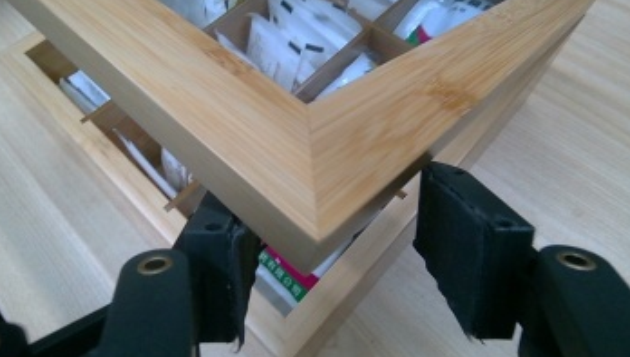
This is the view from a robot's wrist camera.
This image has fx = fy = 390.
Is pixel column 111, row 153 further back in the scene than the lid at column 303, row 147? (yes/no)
yes
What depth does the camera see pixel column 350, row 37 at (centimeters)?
roughly 20.6 cm
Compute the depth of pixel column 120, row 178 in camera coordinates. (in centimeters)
roughly 17.3 cm
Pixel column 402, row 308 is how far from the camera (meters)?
roughly 0.216 m
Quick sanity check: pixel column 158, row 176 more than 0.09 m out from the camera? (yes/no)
yes
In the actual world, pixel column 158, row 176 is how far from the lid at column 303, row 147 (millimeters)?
roughly 121 mm
